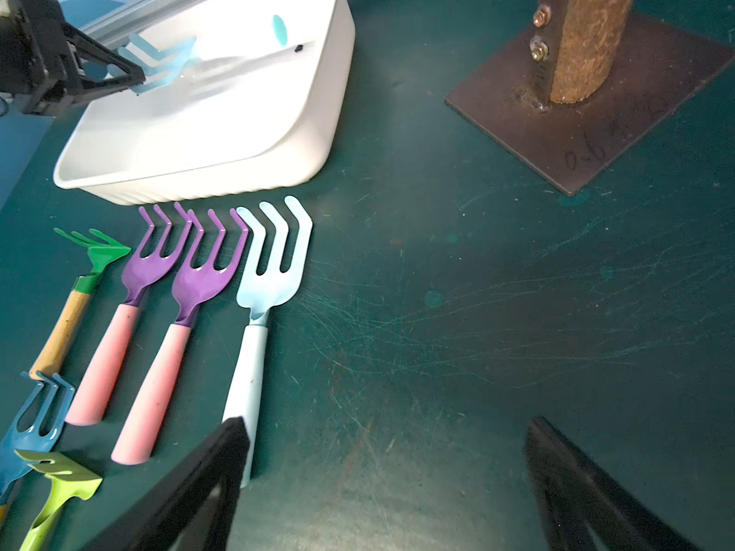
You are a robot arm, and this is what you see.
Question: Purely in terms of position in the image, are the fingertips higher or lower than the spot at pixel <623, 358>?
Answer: Lower.

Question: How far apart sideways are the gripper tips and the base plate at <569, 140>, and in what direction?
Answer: Right 14 centimeters.

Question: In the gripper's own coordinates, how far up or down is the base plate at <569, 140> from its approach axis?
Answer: Up 6 centimeters.

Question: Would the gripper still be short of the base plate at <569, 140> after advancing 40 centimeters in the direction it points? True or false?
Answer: False.

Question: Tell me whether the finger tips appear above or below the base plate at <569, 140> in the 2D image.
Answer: Below.

